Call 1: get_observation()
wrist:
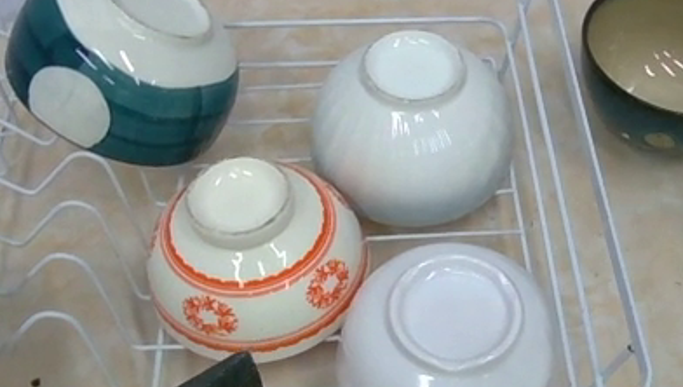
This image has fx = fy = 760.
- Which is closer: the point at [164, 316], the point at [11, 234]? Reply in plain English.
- Pretty sure it's the point at [164, 316].
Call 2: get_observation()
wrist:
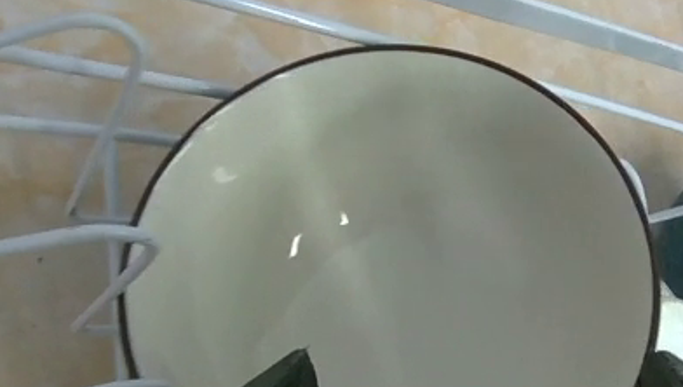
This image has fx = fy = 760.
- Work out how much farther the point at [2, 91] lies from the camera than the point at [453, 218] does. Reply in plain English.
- It's 0.043 m farther away.
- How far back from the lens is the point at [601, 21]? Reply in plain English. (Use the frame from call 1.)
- I'd estimate 0.462 m.
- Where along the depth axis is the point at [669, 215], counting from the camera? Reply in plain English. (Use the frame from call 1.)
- That's 0.439 m.
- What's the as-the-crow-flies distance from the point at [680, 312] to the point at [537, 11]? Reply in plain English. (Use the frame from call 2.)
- About 0.105 m, straight-line.
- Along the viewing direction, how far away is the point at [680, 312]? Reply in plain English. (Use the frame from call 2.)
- I'd estimate 0.216 m.
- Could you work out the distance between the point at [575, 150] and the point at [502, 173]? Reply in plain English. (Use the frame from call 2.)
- The distance is about 0.018 m.
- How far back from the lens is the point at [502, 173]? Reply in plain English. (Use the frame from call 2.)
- Its depth is about 0.176 m.
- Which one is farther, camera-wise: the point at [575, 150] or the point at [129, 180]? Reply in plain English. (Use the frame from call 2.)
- Farther: the point at [129, 180]
